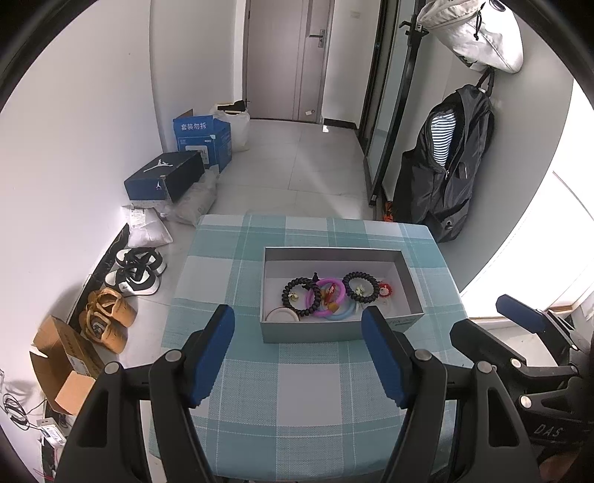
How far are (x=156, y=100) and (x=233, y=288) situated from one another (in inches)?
48.43

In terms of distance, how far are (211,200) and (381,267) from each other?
3.081ft

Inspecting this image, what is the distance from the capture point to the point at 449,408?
0.19 meters

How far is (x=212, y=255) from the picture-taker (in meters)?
0.33

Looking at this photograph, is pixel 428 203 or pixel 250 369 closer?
pixel 250 369

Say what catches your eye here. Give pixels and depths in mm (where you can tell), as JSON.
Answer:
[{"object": "light blue ring", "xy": [340, 315]}, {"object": "grey cardboard box", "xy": [316, 334], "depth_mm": 237}, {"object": "pink ring", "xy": [329, 298]}, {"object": "table", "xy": [260, 390], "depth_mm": 216}, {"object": "small red charm", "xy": [385, 289], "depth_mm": 295}, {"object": "blue shoebox", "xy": [163, 182], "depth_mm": 780}]

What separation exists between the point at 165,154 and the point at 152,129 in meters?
0.17

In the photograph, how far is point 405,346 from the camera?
0.260 ft

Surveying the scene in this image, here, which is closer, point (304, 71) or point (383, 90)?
point (383, 90)

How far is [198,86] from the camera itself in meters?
1.20

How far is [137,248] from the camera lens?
75.9 cm

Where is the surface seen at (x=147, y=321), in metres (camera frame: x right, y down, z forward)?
(-0.525, 0.239, 0.654)

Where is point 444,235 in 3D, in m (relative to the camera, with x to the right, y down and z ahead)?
(0.382, -0.047, 0.502)

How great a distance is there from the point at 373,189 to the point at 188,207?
899 millimetres

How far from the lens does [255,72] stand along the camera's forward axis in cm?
178.9

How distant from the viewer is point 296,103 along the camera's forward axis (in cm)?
203.1

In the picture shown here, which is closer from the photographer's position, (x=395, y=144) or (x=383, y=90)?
(x=395, y=144)

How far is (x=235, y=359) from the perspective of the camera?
0.24 metres
